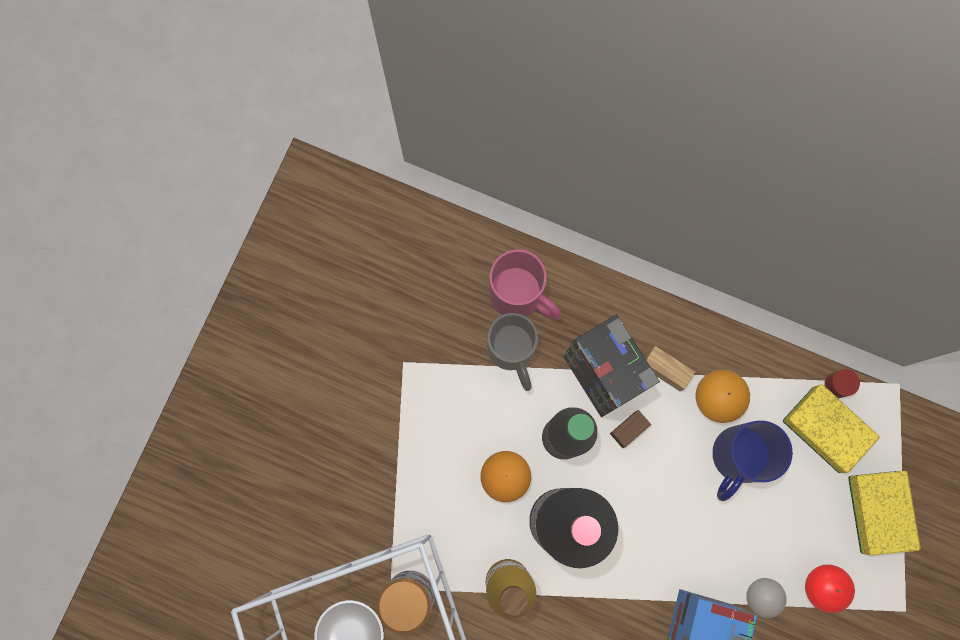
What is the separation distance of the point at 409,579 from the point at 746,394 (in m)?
0.50

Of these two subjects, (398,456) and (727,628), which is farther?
(398,456)

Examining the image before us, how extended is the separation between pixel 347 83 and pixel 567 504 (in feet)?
4.93

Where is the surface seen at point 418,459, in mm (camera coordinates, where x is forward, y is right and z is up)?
(1348, -84, -190)

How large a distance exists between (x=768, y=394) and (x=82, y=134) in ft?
5.58

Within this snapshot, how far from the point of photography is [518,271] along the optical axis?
1.39 metres

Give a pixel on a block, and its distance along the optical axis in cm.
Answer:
(669, 369), 133.6 cm

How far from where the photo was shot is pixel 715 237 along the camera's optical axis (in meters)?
1.91

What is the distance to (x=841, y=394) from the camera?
4.366 ft

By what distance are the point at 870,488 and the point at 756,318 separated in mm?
952

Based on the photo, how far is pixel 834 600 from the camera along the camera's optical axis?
126.4 cm

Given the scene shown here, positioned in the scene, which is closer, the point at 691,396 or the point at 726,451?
the point at 726,451

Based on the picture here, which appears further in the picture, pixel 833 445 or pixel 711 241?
pixel 711 241

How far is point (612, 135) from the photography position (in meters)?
1.64

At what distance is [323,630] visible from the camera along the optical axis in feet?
4.26

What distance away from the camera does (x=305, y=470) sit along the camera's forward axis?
134.6cm

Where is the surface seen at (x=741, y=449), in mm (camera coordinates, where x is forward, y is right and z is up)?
(1347, 356, -176)

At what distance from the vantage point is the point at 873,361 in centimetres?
220.9

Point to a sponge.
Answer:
(831,429)
